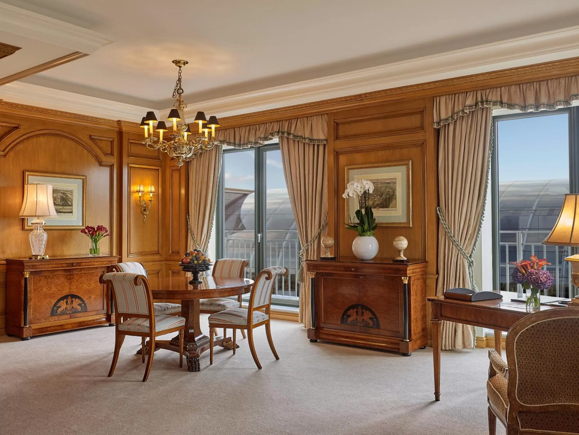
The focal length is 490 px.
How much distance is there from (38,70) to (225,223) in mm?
3538

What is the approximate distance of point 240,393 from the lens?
12.1 ft

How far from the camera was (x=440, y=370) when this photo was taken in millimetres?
4207

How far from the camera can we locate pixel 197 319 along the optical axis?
4.82 meters

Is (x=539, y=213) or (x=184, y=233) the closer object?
(x=539, y=213)

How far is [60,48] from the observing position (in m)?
3.97

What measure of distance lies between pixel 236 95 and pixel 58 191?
8.56 feet

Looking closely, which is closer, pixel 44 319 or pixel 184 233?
pixel 44 319

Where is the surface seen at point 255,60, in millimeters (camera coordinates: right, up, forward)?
(-352, 1613, 5035)

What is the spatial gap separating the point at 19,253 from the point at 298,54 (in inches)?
160

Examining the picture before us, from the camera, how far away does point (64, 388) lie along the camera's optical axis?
12.6ft

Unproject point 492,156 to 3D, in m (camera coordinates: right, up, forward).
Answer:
(2.17, 0.65, 5.24)

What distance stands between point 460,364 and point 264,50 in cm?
346

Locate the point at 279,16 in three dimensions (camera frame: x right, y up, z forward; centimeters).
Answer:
(-8, 162, 397)

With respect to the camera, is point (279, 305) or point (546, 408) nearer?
point (546, 408)

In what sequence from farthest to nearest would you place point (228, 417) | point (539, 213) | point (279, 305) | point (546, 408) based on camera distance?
point (279, 305)
point (539, 213)
point (228, 417)
point (546, 408)

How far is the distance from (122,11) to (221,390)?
3047 millimetres

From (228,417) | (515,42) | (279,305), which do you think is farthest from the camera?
(279,305)

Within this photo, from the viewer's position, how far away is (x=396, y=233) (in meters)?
5.42

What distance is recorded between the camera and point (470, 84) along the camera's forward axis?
492 cm

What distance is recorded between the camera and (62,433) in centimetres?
300

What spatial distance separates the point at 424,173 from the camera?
522cm

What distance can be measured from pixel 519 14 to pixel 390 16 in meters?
1.03
